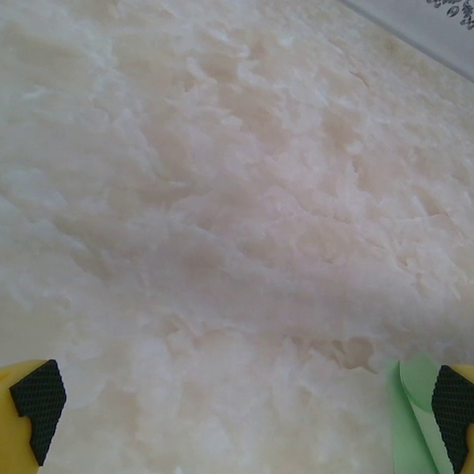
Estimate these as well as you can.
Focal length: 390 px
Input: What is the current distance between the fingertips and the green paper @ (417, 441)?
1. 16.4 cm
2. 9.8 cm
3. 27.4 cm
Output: 3.
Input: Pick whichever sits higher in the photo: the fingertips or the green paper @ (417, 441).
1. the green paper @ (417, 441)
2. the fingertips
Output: 2.
